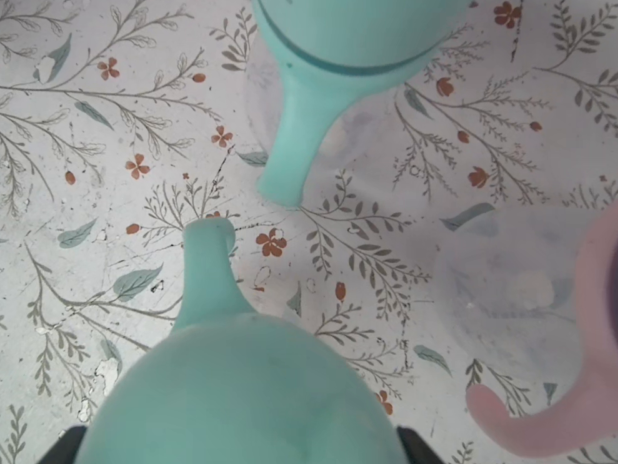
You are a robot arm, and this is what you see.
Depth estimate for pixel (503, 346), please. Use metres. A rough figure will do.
0.27
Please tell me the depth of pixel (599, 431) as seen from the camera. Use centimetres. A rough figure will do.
15
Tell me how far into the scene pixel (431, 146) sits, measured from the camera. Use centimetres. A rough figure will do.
27
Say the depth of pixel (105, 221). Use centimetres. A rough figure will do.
24
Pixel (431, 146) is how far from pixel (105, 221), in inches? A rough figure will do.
8
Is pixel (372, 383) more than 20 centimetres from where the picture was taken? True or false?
true
